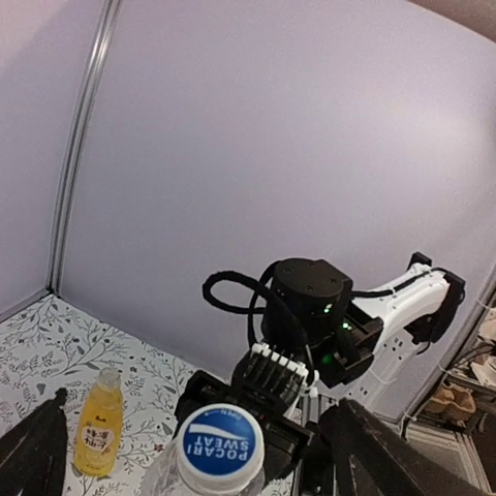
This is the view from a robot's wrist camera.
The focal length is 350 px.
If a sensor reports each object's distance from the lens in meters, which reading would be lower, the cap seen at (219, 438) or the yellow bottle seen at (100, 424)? the cap
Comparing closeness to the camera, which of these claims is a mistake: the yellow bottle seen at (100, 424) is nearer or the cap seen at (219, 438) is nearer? the yellow bottle is nearer
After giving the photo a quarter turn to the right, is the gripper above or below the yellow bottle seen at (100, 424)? below
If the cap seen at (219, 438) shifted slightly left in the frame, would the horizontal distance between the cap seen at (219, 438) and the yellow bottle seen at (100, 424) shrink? yes
